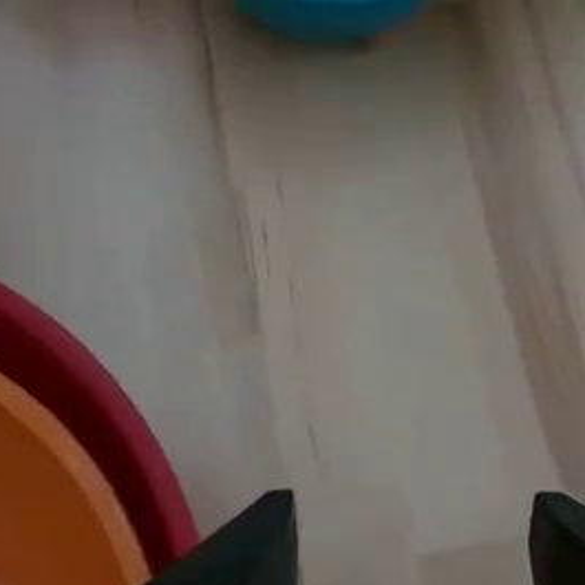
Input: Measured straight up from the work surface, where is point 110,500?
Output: 9.9 cm
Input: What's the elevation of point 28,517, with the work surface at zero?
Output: 7.5 cm
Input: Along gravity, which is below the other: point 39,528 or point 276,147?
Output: Point 276,147
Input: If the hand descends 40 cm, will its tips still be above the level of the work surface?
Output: No
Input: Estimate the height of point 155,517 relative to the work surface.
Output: 10.4 cm
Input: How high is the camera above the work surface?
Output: 29.3 cm
